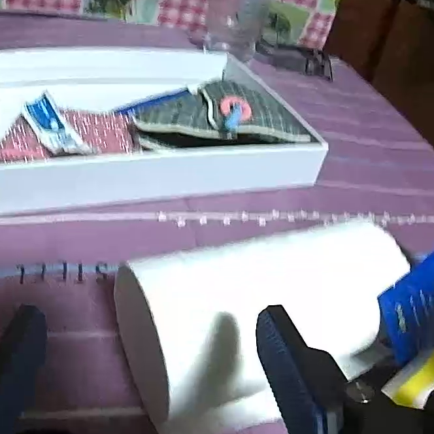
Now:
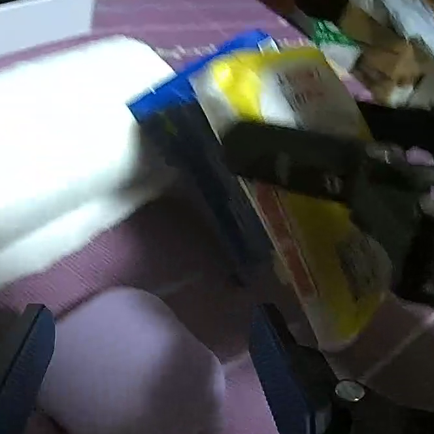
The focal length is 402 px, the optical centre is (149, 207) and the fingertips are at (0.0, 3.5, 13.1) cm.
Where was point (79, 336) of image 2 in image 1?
out of view
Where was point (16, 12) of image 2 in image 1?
[263, 156]
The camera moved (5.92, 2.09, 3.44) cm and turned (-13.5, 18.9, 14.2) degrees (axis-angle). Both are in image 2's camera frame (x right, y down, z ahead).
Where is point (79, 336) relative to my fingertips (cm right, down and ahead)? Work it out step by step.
Match in image 1: out of view, so can't triangulate
Depth ≈ 13.2 cm
Right of the camera ≈ -2.4 cm
Down from the camera ≈ 4.5 cm
From the fingertips = (right, down, depth) − fingertips = (-2.4, 4.5, 13.2) − (0.0, 3.5, 13.1) = (-2.4, 1.0, 0.1) cm
Between the fingers? maybe
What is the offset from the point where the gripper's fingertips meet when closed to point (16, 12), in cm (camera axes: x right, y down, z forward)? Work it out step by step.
Match in image 1: (263, 156)
Lens distortion: too large to triangulate
Depth ≈ 23.4 cm
Right of the camera ≈ -8.8 cm
Down from the camera ≈ -12.9 cm
From the fingertips = (right, down, depth) − fingertips = (-8.8, -12.9, 23.4) − (0.0, 3.5, 13.1) = (-8.8, -16.4, 10.3) cm
Between the fingers? no
